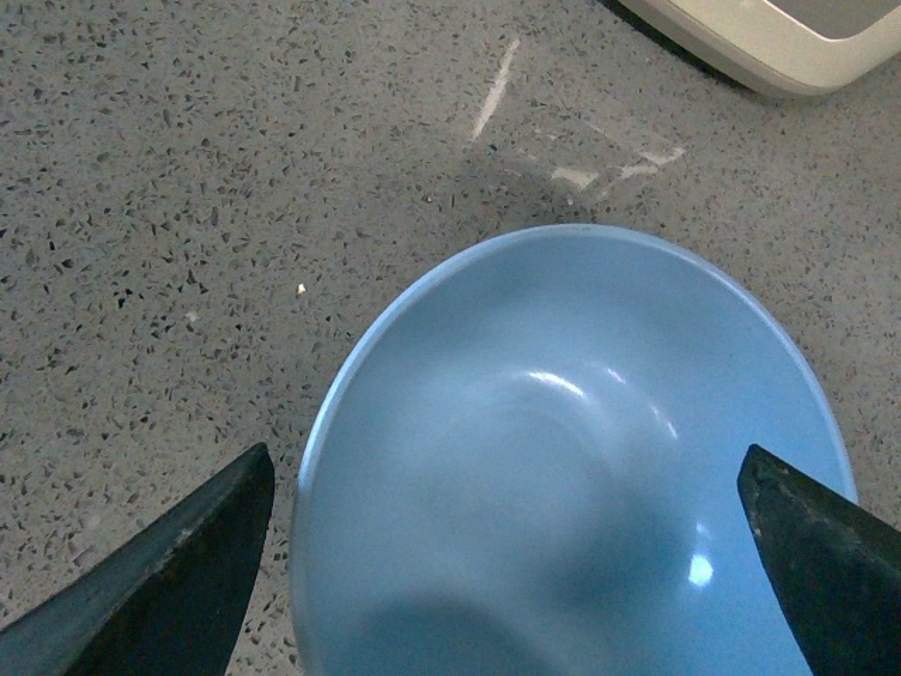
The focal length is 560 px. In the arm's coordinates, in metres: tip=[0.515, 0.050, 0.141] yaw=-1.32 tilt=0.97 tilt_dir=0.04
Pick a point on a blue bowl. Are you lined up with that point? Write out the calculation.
Blue bowl: at (517, 506)
Going straight down, the gripper lands at: (426, 500)
Gap right in the image: about 0.027 m
Gap up in the image: about 0.000 m
Image right, in the arm's axes = (cos(yaw), sin(yaw)) = (cos(-1.32), sin(-1.32)) = (0.248, -0.969)
Image up, in the arm's axes = (-sin(yaw), cos(yaw)) = (0.969, 0.248)
Move = gap right * image right + gap up * image up = 0.027 * (0.248, -0.969) + 0.000 * (0.969, 0.248) = (0.007, -0.026) m
New position = tip + move = (0.515, 0.050) + (0.007, -0.026) = (0.522, 0.024) m
Distance to move = sqrt(0.007^2 + (-0.026)^2) = 0.027 m
Lined up (within 0.02 m)? 0.027 >= 0.02, so no
